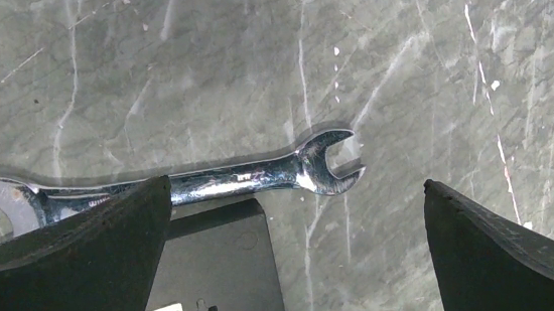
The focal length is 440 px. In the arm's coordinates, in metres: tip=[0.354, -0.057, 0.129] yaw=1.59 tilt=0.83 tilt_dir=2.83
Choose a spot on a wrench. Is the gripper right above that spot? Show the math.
Wrench: pixel (221, 179)
Spot straight below the gripper: (237, 143)
Offset right in the picture ≈ -0.010 m
Offset up in the picture ≈ -0.020 m
Picture right, in the arm's axes = (cos(yaw), sin(yaw)) = (cos(1.59), sin(1.59)) = (-0.019, 1.000)
Picture up, in the arm's axes = (-sin(yaw), cos(yaw)) = (-1.000, -0.019)
Move = offset right × picture right + offset up × picture up = -0.010 × (-0.019, 1.000) + (-0.020) × (-1.000, -0.019) = (0.020, -0.010) m
Goal = tip + move = (0.354, -0.057) + (0.020, -0.010) = (0.374, -0.067) m
Distance to move = √(0.020² + (-0.010)²) = 0.022 m
Lined up (within 0.02 m)? 0.022 ≥ 0.02, so no
